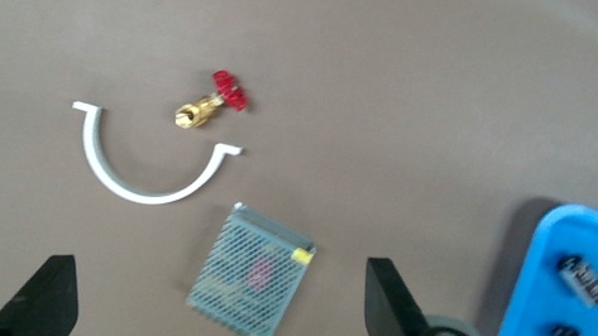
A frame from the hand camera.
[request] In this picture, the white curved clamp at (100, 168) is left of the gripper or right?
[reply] Left
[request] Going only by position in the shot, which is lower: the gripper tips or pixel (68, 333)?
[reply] Pixel (68, 333)
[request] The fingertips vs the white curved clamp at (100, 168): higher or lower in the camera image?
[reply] Lower
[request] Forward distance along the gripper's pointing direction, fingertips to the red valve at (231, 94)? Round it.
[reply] About 37 centimeters
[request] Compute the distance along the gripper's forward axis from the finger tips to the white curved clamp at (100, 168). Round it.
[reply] About 39 centimeters
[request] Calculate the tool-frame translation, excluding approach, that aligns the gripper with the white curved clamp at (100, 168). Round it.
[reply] 16 centimeters to the left, 5 centimeters down
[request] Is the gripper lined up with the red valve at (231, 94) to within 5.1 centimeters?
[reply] Yes
